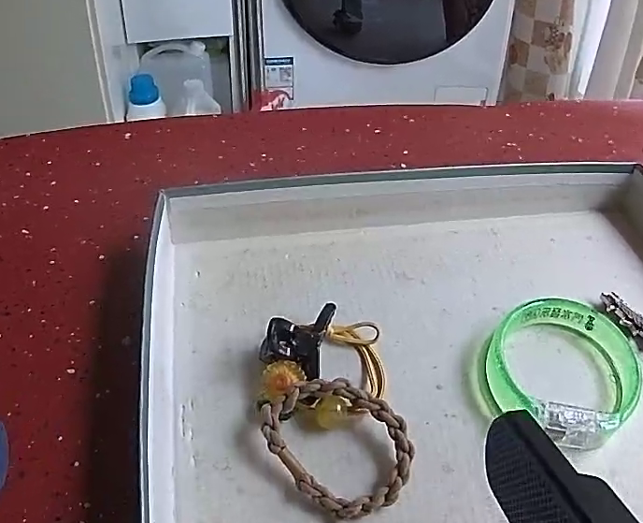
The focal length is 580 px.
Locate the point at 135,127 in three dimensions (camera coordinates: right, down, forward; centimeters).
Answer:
(-13.1, -9.6, 39.0)

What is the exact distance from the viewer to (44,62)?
0.813m

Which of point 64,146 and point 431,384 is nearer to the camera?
point 431,384

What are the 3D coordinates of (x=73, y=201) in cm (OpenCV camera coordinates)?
(-15.3, -3.7, 33.2)

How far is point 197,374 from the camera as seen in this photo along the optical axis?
243 mm

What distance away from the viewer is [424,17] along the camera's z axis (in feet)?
3.801

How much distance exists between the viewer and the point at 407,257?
301mm

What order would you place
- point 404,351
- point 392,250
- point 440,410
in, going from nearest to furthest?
1. point 440,410
2. point 404,351
3. point 392,250

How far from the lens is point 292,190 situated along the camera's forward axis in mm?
293

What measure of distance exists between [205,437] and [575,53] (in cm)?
145.6

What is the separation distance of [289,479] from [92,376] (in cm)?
10.2

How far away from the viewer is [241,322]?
0.266 metres

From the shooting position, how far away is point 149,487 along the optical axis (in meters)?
0.172

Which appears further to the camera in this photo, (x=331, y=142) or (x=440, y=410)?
(x=331, y=142)

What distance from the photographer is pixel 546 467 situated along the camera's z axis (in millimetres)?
91

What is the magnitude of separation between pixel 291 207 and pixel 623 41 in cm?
116.3

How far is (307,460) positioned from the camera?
216mm

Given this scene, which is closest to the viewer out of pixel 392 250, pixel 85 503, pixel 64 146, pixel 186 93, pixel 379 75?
pixel 85 503

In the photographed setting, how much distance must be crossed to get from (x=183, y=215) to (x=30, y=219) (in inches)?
4.26

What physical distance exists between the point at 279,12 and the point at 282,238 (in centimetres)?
93.7

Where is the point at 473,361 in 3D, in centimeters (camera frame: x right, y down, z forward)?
(7.0, 4.5, 25.4)

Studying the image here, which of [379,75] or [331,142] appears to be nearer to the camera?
[331,142]

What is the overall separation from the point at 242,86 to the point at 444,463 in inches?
39.68
